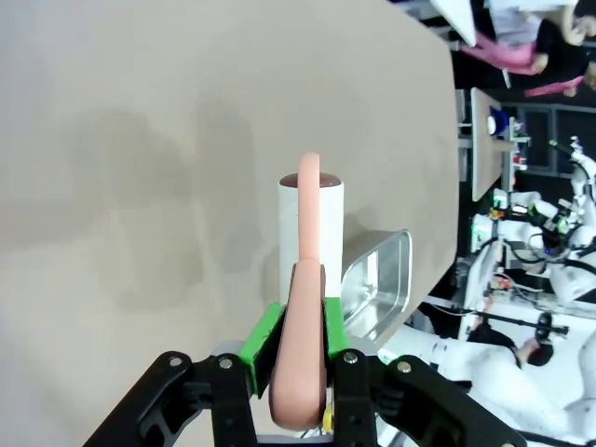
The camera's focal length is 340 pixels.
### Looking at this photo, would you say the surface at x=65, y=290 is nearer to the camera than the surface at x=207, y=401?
No

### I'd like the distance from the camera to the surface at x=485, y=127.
Estimated at 169.0 cm.

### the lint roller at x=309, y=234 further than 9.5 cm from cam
Yes

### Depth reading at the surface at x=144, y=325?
I'd estimate 22.6 cm.

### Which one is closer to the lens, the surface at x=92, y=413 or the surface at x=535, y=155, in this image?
The nearer one is the surface at x=92, y=413.

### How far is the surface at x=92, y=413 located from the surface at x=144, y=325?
Best guess: 8.4 cm.

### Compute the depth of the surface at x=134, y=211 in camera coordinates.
Around 21.4 cm.

